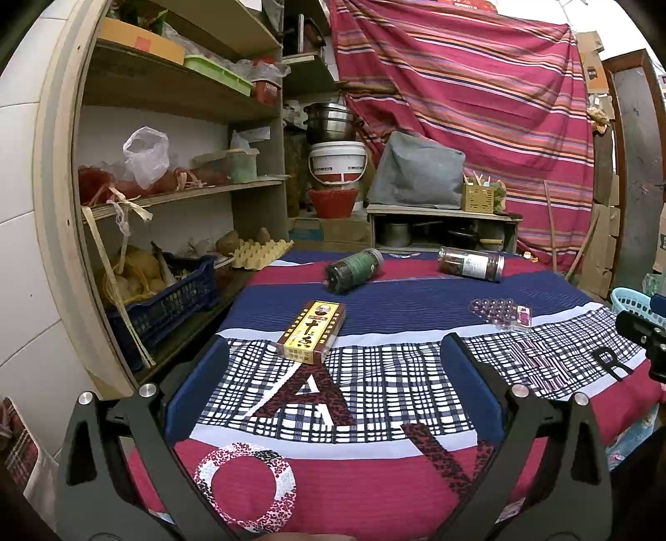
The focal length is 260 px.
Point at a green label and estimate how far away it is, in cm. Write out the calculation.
Pixel: (354, 271)
Opposite edges: (355, 254), (367, 278)
Apparent span = sqrt((367 - 355)^2 + (278 - 254)^2) = 27 px
Physical span ≈ 5.2 cm
Depth = focal length * physical span / apparent span = 260 * 5.2 / 27 = 50.1 cm
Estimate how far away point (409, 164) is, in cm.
112.4
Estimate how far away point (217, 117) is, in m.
0.80
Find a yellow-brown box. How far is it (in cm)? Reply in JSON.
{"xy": [313, 331], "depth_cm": 32.1}
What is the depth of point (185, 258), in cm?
61.6
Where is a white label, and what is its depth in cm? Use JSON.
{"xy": [471, 264], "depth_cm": 48.1}
